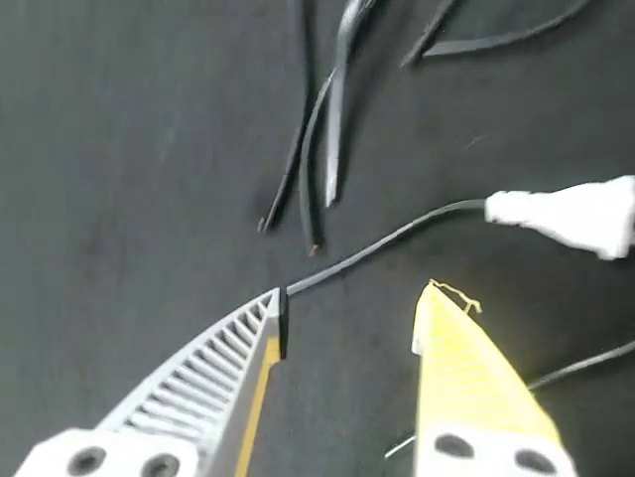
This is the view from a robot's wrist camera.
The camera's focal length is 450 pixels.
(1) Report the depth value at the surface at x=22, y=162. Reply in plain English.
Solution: Somewhere near 23.0 cm.
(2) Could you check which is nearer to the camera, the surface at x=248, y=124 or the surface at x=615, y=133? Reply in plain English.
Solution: Should be the surface at x=615, y=133.
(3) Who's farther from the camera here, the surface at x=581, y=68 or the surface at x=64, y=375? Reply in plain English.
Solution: Farther: the surface at x=64, y=375
